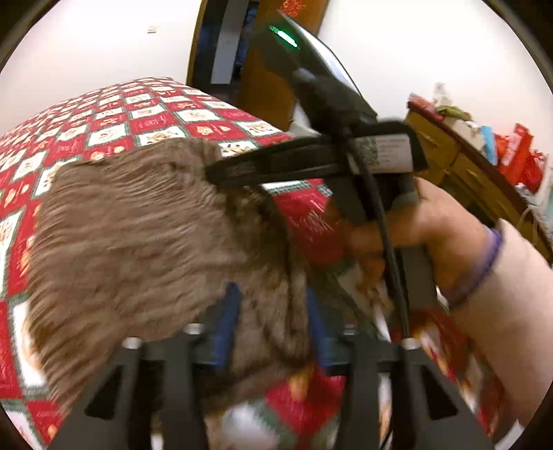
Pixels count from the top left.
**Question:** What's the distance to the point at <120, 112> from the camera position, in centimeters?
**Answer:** 35.5

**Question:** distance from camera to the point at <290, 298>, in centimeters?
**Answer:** 14.1

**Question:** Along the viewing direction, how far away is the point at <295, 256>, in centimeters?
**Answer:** 16.1

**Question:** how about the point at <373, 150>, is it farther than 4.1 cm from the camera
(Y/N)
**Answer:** Y

